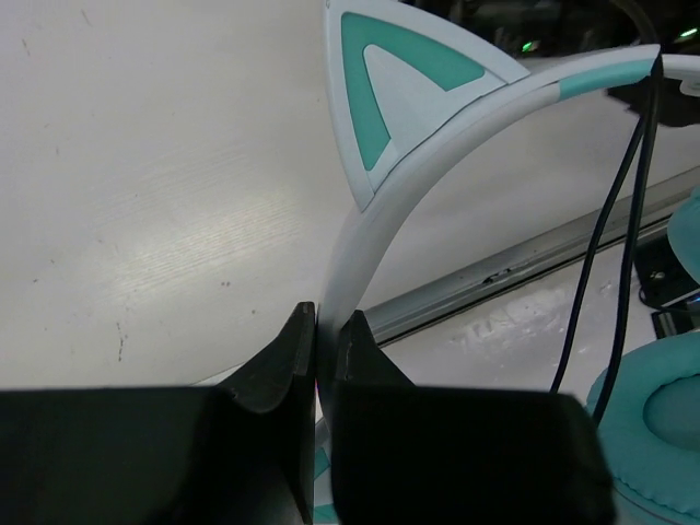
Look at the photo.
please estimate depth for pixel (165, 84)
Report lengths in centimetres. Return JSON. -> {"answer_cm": 42.7}
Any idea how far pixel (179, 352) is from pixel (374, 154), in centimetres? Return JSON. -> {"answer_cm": 39.9}
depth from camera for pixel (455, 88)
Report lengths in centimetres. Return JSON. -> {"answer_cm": 10.4}
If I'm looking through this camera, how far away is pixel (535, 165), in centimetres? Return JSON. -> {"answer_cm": 46.6}
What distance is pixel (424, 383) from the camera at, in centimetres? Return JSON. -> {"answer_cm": 46.4}
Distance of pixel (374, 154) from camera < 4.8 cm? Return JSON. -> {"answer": false}
